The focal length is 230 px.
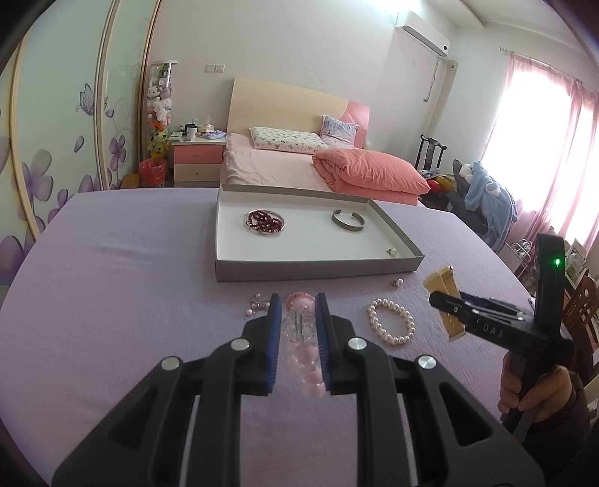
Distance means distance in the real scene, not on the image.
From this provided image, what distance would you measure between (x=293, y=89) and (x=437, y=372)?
2337 millimetres

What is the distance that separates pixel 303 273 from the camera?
0.287 metres

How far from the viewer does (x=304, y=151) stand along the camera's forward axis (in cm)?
180.8

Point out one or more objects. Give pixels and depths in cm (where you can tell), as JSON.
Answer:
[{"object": "pearl bracelet", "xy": [391, 322]}, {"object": "grey tray", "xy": [318, 264], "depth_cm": 28.3}]

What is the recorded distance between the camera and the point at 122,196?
356mm

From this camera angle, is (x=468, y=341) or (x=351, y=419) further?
(x=468, y=341)

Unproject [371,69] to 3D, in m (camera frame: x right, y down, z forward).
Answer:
(0.799, -1.921, 1.896)

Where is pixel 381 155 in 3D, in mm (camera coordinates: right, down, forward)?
(567, -605, 1417)

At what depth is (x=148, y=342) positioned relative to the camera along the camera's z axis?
0.579 ft

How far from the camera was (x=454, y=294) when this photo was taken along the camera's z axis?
0.222 meters

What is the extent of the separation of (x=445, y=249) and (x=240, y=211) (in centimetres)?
46.4

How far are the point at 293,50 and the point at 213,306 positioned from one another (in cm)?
235.3

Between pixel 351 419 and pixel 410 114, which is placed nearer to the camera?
pixel 351 419

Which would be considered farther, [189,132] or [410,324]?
[189,132]

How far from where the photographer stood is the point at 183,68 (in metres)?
1.414

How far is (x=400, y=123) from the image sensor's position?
2.428m

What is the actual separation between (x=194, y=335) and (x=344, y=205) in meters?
0.388

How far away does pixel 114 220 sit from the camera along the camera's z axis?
11.66 inches
